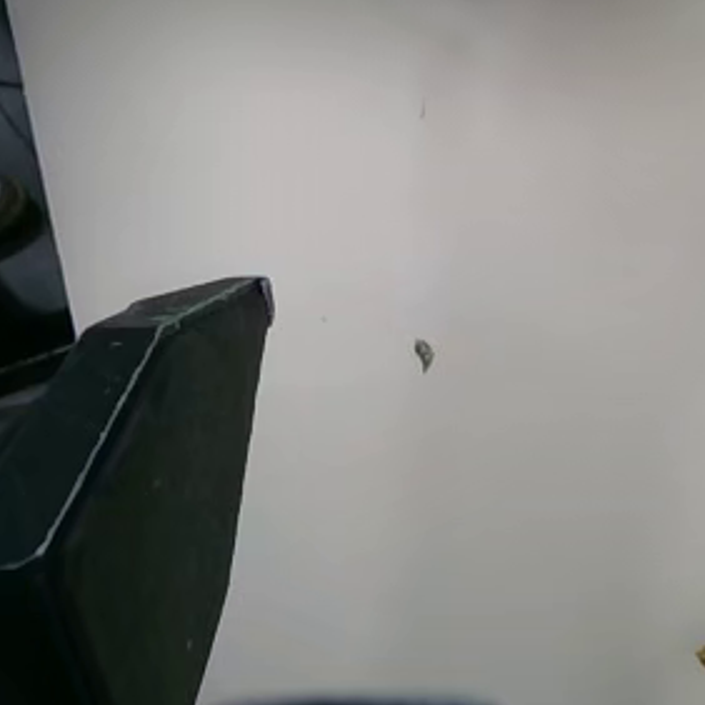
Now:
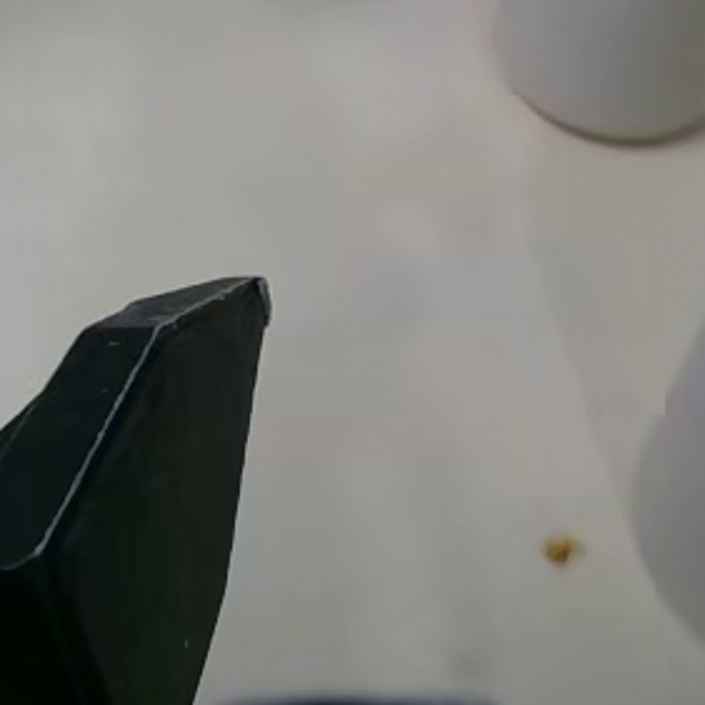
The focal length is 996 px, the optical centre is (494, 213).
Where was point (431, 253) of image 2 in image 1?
[690, 312]
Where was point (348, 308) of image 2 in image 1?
[592, 342]
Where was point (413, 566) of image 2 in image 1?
[571, 620]
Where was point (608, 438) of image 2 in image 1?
out of view
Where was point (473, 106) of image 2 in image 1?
out of view
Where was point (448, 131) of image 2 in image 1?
out of view
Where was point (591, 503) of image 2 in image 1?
out of view
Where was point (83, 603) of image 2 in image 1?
on the gripper
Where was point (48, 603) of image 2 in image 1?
on the gripper
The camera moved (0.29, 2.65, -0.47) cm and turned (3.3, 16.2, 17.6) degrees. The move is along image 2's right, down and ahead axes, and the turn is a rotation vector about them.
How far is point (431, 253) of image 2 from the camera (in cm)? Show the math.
In image 1: (690, 312)
Lens distortion: small
Without the rotation = (690, 312) rotated by (-3.3, -16.2, -17.6) degrees = (440, 347)
Shift in y = 347 − 253 = 94 px
Pixels from centre = 347 − 213 = 134 px
Depth = (focal length × move down − pixels from centre × move ahead) ÷ shift = (996 × 2.65 − 134 × (-0.47)) ÷ 94 = (2639.4 − (-62.98)) ÷ 94 = 2702.38 ÷ 94 = 28.7 cm
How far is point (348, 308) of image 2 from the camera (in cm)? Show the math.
In image 1: (592, 342)
Lens distortion: small
Without the rotation = (592, 342) rotated by (-3.3, -16.2, -17.6) degrees = (356, 409)
Shift in y = 409 − 308 = 101 px
Pixels from centre = 409 − 213 = 196 px
Depth = (focal length × move down − pixels from centre × move ahead) ÷ shift = (996 × 2.65 − 196 × (-0.47)) ÷ 101 = (2639.4 − (-92.12)) ÷ 101 = 2731.52 ÷ 101 = 27.0 cm
